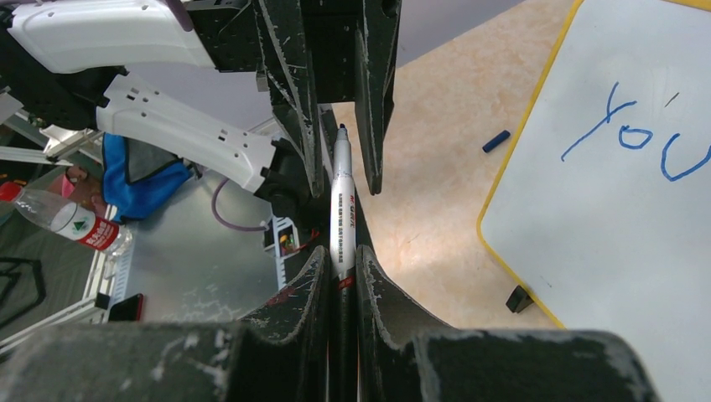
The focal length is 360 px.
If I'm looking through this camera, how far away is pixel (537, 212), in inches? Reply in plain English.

Pixel (537, 212) sits 14 inches from the camera.

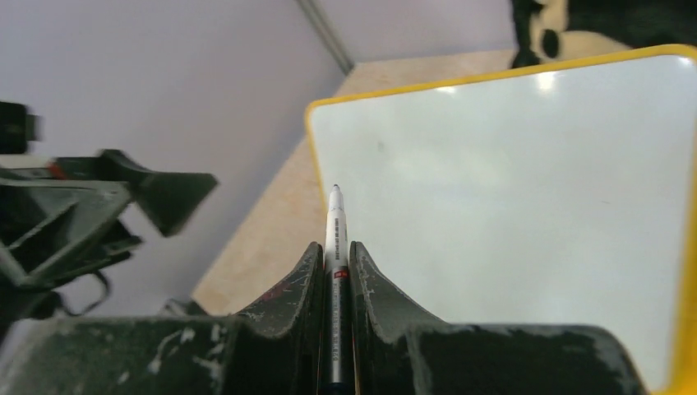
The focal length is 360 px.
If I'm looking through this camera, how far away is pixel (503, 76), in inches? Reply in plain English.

Pixel (503, 76) sits 11 inches from the camera.

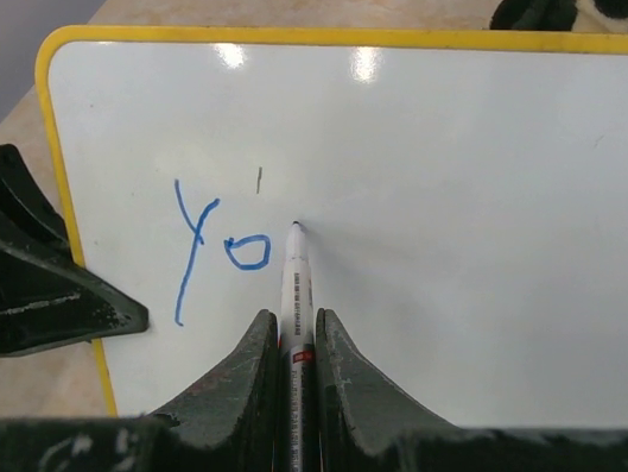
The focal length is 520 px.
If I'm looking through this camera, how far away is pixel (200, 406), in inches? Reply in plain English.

Pixel (200, 406) sits 3 inches from the camera.

